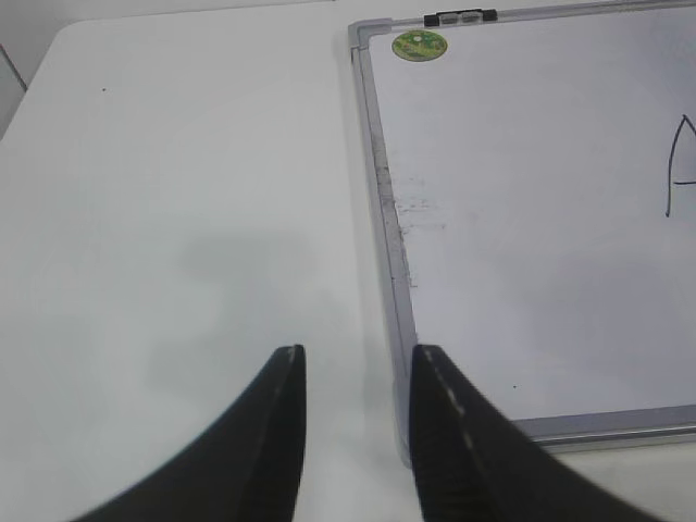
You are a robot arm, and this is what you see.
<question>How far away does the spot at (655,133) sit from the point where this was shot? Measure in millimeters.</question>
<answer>455</answer>
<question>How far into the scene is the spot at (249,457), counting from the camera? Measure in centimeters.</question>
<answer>7</answer>
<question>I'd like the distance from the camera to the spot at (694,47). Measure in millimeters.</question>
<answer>519</answer>
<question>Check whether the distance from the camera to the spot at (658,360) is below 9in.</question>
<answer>no</answer>
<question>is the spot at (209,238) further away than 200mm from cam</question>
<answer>yes</answer>
